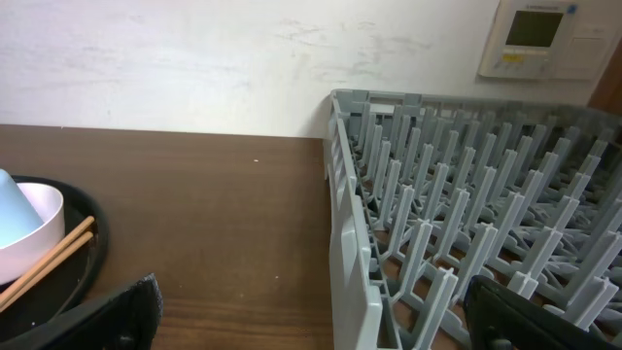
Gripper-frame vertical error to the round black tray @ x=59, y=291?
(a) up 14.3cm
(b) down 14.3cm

b

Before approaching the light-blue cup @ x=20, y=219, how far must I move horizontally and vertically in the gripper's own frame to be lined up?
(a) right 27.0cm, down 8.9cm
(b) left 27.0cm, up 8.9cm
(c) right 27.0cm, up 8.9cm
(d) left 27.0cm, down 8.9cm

d

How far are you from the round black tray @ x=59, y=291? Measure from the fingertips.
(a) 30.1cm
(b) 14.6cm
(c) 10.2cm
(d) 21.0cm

a

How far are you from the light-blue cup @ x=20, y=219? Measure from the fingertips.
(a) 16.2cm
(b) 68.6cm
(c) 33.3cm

c

